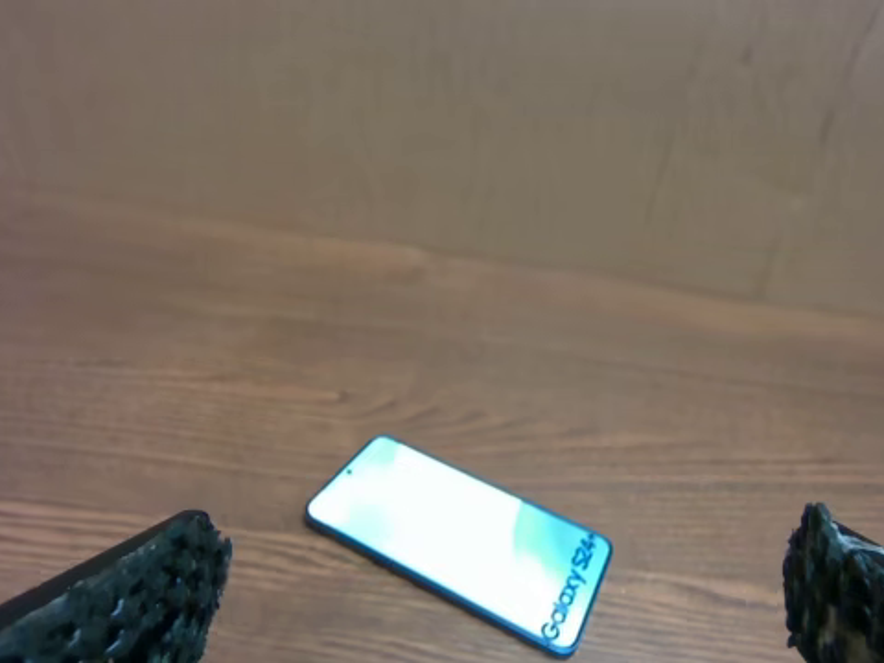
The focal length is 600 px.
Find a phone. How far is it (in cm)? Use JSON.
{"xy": [505, 558], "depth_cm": 31.2}
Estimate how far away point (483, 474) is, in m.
0.374
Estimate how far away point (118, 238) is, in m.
0.549
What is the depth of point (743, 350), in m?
0.564
